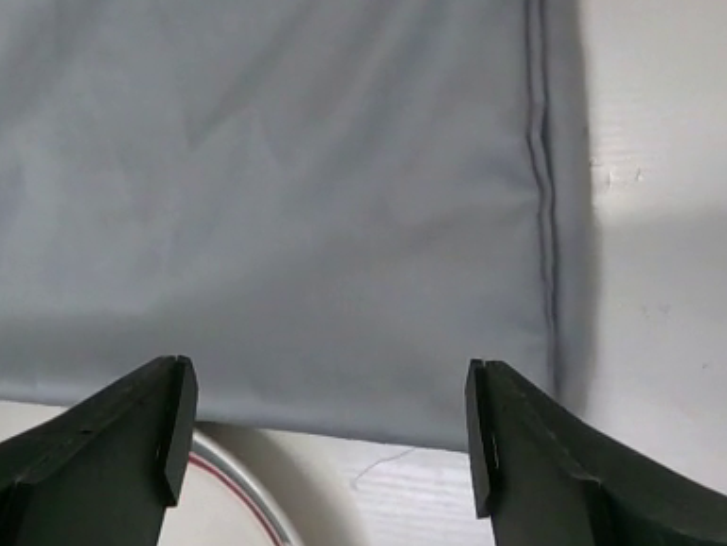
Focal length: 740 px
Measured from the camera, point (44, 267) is 0.385 m away.
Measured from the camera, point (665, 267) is 0.254 m away.
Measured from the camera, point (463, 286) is 0.283 m away.
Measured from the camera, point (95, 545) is 0.101 m away.
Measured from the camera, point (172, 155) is 0.334 m away.
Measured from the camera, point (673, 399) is 0.261 m away.
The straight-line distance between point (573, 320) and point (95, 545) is 0.206 m.
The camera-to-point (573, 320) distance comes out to 0.272 m.
